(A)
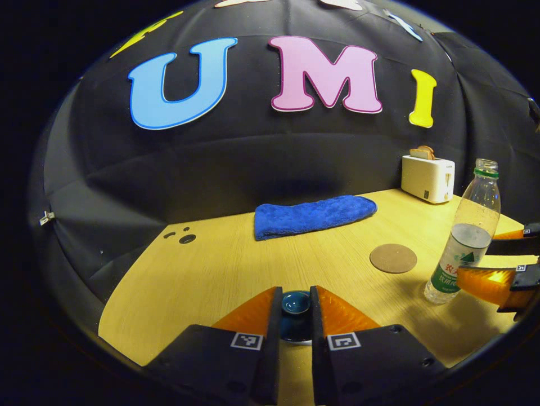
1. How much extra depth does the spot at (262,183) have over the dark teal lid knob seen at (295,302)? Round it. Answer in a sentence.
My estimate is 40 centimeters.
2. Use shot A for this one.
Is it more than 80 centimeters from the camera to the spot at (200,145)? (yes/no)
no
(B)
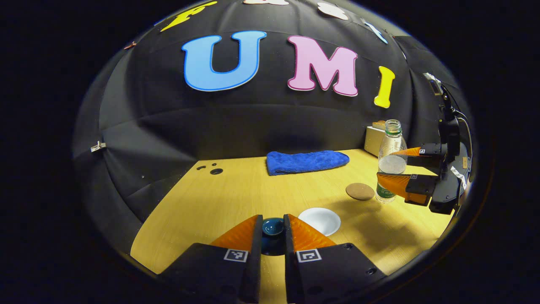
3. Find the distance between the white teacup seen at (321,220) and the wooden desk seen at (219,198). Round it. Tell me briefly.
Estimated: 27 centimeters.
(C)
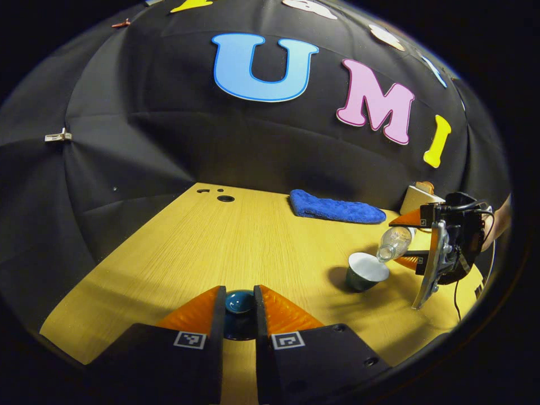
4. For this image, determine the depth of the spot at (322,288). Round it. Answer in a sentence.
The spot at (322,288) sits about 24 centimeters away.
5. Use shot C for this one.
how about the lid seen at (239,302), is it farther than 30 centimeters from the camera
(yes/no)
no
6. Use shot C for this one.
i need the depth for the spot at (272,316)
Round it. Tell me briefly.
About 9 centimeters from the camera.
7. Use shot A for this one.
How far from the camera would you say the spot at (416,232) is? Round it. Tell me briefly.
Maybe 31 centimeters.
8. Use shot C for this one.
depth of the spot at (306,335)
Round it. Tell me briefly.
Estimated at 6 centimeters.
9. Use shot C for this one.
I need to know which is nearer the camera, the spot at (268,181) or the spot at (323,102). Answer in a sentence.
It looks like the spot at (323,102) is nearer.
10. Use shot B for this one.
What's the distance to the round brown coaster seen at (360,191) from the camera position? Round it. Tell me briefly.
Around 32 centimeters.
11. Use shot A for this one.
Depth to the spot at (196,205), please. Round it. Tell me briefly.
53 centimeters or so.
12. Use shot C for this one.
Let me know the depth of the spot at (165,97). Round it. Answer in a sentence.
Its depth is about 41 centimeters.
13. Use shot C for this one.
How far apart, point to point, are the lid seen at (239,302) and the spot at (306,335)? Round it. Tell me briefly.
Somewhere around 7 centimeters.
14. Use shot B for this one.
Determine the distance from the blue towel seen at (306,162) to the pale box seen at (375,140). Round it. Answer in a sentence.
I'd say 43 centimeters.
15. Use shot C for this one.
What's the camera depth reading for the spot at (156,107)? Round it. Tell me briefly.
About 42 centimeters from the camera.
